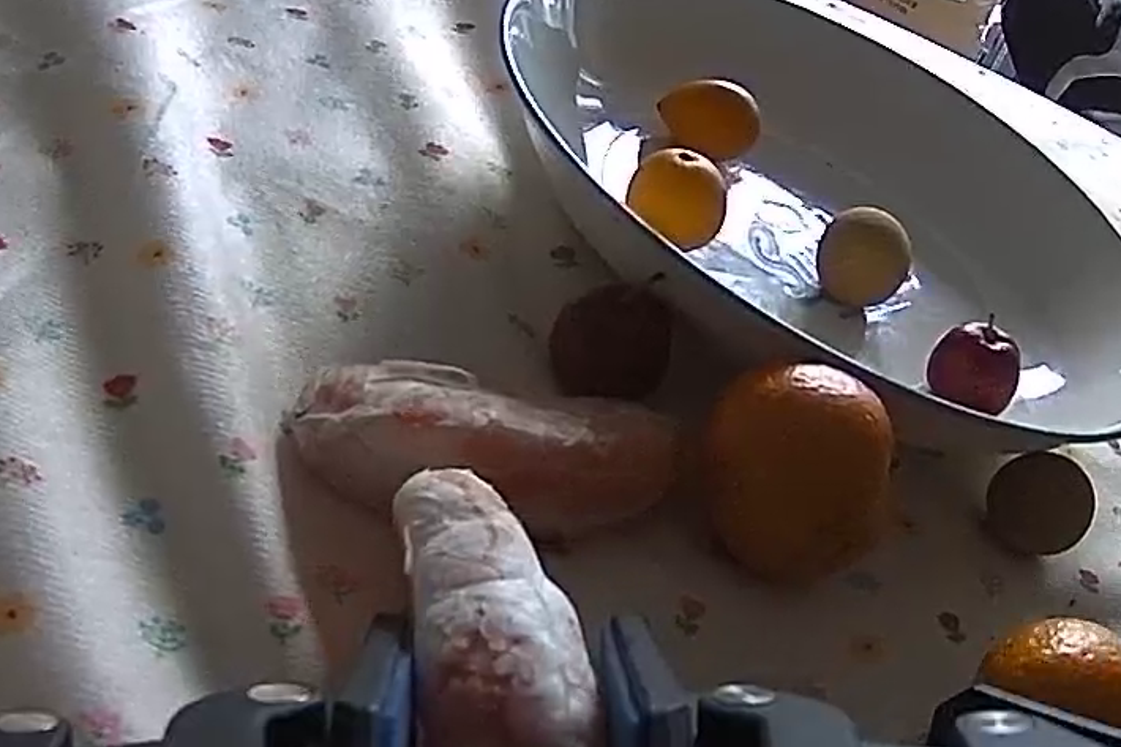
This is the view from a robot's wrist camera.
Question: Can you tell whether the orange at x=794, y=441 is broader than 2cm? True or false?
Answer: true

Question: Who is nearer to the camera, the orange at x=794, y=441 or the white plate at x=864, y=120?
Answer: the orange

